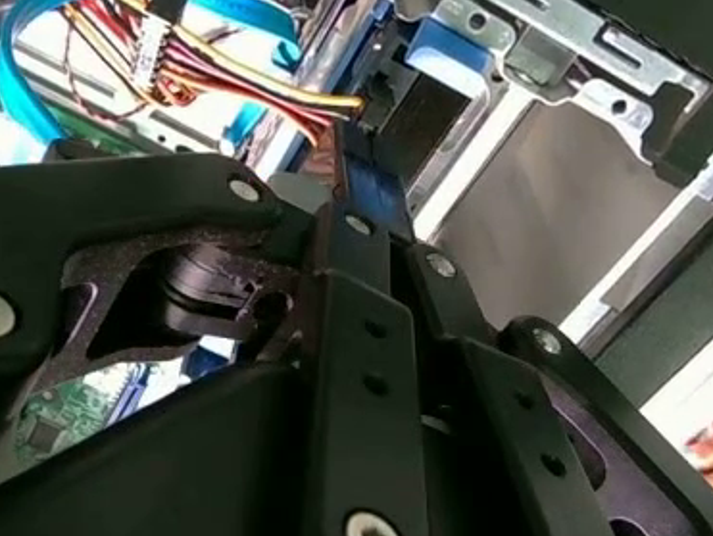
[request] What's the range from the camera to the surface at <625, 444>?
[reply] Estimated at 11.0 cm.
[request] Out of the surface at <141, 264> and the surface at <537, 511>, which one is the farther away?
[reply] The more distant is the surface at <141, 264>.
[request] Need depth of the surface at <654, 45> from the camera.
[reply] Looks like 14.4 cm.
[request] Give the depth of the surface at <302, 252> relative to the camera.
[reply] Approximately 12.0 cm.
